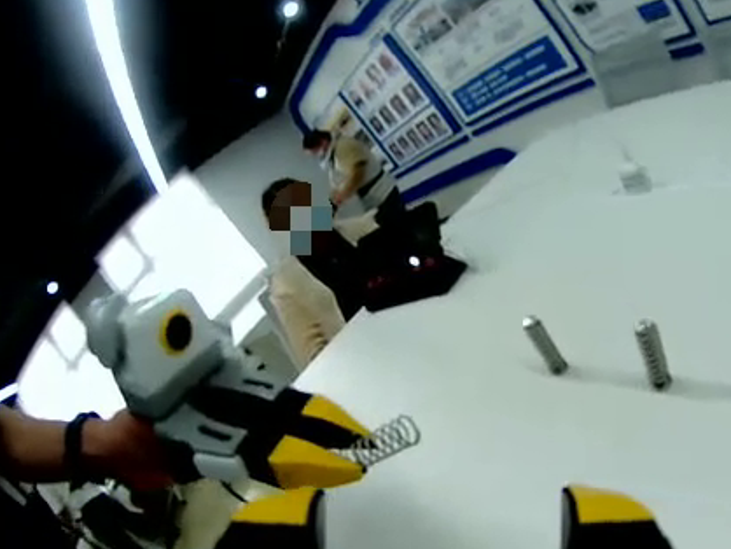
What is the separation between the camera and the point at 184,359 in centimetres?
20.6

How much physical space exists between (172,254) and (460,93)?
3.495 m

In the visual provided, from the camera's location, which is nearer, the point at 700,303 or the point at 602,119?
the point at 700,303

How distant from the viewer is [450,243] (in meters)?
0.723

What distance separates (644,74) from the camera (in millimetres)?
1192

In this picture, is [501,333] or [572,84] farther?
[572,84]

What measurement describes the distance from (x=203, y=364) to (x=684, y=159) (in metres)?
0.616

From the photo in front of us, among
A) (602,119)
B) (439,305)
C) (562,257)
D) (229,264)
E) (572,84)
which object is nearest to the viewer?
(562,257)

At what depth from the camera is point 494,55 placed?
205.0cm

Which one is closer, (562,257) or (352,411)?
(562,257)

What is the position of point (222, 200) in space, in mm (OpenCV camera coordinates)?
(-1785, -936, 4257)

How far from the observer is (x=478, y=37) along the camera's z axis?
202.6cm

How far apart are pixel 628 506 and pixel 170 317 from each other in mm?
233

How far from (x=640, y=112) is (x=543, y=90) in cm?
162.1

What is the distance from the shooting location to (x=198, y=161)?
418.1 cm

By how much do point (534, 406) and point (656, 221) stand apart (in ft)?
0.859

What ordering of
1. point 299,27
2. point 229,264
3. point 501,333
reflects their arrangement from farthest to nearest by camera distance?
point 229,264
point 299,27
point 501,333

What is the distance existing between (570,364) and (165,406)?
0.301m

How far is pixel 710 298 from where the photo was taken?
19.0cm

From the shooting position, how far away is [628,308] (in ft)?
0.837

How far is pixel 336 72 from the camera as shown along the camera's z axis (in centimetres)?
334.1

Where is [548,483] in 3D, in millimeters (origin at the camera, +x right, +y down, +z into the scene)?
(114, 136, 189)

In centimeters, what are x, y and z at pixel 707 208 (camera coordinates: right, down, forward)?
(35.3, -8.7, 26.0)
